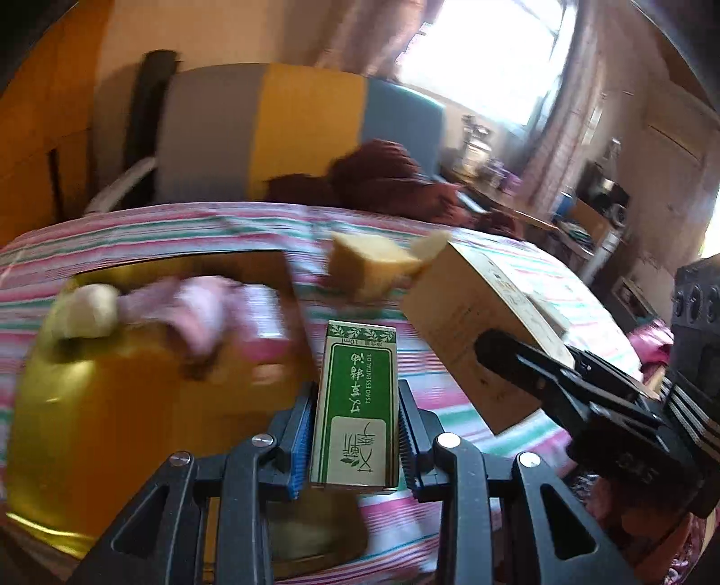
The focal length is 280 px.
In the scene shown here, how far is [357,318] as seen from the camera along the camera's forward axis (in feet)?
0.965

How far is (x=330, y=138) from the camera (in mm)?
821

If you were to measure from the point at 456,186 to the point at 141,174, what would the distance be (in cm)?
89.9

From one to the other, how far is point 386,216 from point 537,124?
1522 mm

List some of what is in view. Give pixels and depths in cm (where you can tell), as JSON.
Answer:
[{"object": "small green essential-oil box", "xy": [357, 400], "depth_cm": 9.7}, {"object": "dark red garment", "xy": [391, 180], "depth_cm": 49.4}, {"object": "yellow container", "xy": [90, 414]}, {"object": "pink cloth", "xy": [198, 306], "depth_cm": 19.1}, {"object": "multicoloured chair", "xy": [292, 131], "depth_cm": 77.0}]

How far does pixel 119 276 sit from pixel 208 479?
0.869 feet

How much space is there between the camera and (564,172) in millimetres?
1172

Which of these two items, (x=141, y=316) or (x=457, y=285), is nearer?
(x=457, y=285)

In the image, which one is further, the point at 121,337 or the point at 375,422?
the point at 121,337

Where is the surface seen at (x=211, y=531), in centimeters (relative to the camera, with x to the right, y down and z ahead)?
(-9.5, 14.4, 12.1)

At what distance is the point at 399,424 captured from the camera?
0.093 m

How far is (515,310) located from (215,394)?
0.732 feet

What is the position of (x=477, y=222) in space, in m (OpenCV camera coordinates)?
(0.355, -0.265, 0.710)

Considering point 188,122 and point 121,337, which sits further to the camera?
point 188,122

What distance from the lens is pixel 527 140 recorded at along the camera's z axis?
1203mm

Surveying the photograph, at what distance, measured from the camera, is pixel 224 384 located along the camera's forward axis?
206 mm

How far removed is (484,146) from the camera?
3.581ft

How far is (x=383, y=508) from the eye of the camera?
16.2 cm
